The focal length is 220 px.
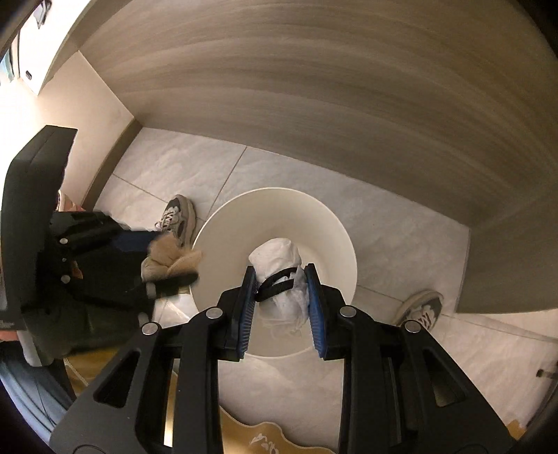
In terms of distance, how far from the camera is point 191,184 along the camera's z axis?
68.5cm

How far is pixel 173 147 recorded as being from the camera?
767 millimetres

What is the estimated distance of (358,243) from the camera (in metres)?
0.535

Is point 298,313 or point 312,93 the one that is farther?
point 312,93

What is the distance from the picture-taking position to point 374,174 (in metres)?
0.532

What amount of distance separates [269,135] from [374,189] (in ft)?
1.103

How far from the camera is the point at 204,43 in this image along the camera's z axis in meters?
0.313

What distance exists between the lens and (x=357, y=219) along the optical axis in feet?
1.824

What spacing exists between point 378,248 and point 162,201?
0.711 m

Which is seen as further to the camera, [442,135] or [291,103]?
[291,103]

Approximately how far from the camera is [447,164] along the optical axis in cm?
34.3

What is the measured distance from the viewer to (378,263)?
1.669 feet

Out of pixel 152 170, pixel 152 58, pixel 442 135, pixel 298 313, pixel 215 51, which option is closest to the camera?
pixel 298 313

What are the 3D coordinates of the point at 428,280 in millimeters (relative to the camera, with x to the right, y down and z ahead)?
(399, 160, 465)

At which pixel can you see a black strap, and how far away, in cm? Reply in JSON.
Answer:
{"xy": [272, 290], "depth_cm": 11.5}

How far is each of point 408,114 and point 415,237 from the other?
347 millimetres

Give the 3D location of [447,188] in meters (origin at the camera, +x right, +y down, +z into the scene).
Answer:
(0.409, -0.081, 0.407)

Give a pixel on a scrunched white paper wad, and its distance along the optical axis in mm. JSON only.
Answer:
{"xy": [279, 255], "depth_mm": 124}

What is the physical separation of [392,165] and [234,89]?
16.67 inches
